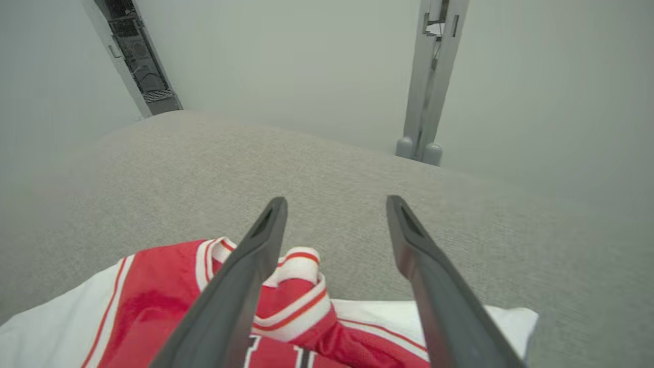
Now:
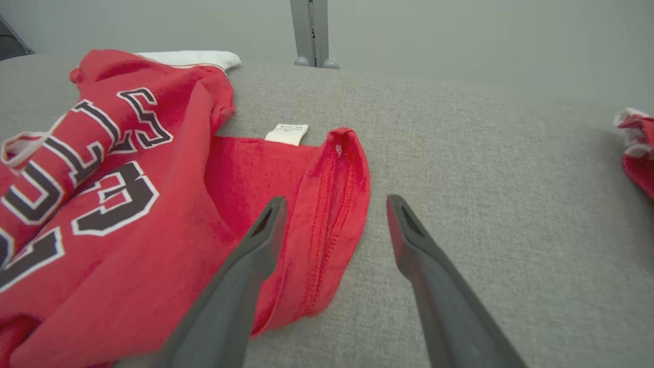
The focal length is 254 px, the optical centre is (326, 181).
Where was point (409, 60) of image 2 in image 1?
[522, 157]
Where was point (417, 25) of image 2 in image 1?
[537, 127]
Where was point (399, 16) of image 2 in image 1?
[519, 117]
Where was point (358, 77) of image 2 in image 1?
[498, 195]
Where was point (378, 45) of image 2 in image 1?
[490, 138]
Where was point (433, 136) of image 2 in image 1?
[599, 291]
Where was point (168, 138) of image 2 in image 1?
hidden
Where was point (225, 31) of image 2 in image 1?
[340, 107]
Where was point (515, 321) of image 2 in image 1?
out of view
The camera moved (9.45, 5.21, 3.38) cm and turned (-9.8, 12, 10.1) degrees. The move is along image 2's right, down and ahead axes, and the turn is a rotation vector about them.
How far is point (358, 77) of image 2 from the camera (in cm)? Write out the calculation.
Same point in image 1: (498, 195)
Lens distortion: small
With the camera's turn undone = (498, 195) rotated by (9.8, -12, -10.1) degrees = (427, 129)
Disparity in x = 427 - 358 = 69 px
Pixels from centre = 427 - 326 = 101 px
Depth = (focal length * move right - pixels from centre * move ahead) / disparity = (254 * 9.45 - 101 * 3.38) / 69 = (2400.3 - 341.38) / 69 = 2058.92 / 69 = 29.8 cm
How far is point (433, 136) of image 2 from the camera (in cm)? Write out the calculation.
Same point in image 1: (599, 291)
Lens distortion: too large to triangulate
Depth by eye ≈ 20.8 cm
